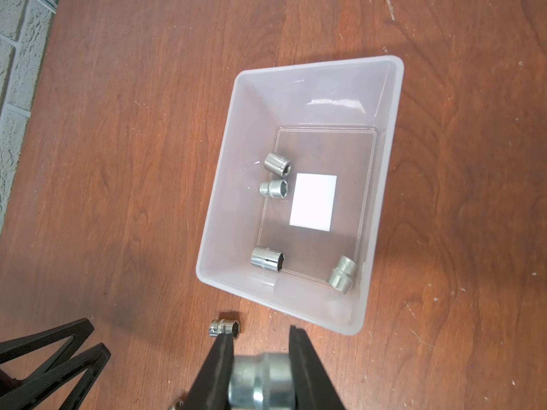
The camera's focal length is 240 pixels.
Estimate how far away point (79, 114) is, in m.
0.418
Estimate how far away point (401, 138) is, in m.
0.192
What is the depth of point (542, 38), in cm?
16.6
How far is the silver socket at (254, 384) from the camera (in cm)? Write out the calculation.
Actual span: about 1.9 cm
Edges: (228, 384), (293, 384)
Span in the image = 293 - 228 = 65 px
Depth = focal length * actual span / span in the image = 240 * 1.9 / 65 = 7.0 cm
